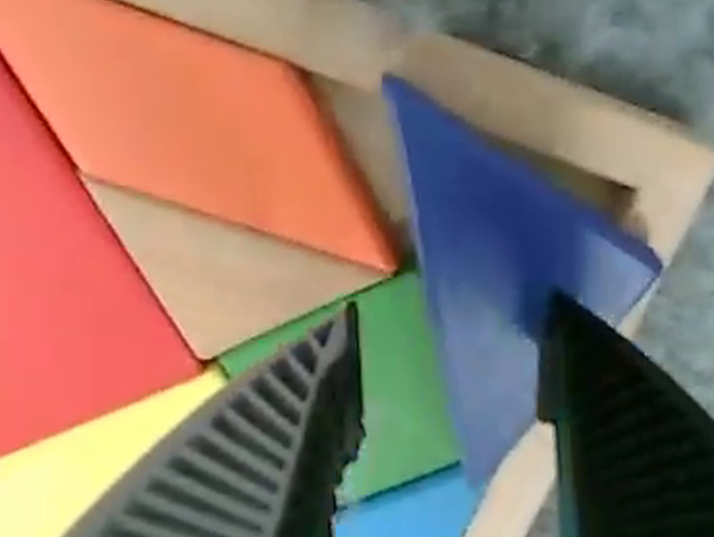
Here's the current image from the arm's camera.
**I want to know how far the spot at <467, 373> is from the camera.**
I'd say 126 millimetres.

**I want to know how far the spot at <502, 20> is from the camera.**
I'd say 112 millimetres.

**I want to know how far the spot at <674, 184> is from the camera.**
I'd say 114 millimetres.

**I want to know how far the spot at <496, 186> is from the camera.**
I'd say 112 millimetres.

